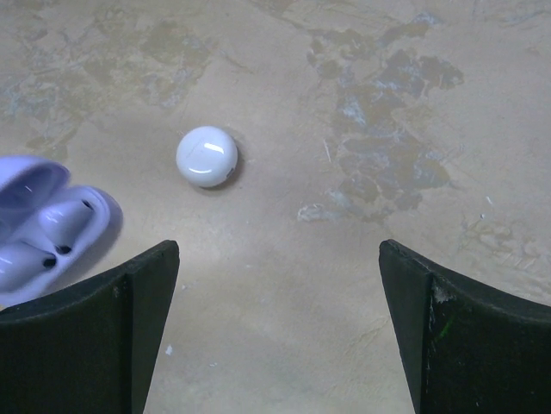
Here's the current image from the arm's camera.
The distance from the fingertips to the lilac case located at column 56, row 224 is 0.084 m.
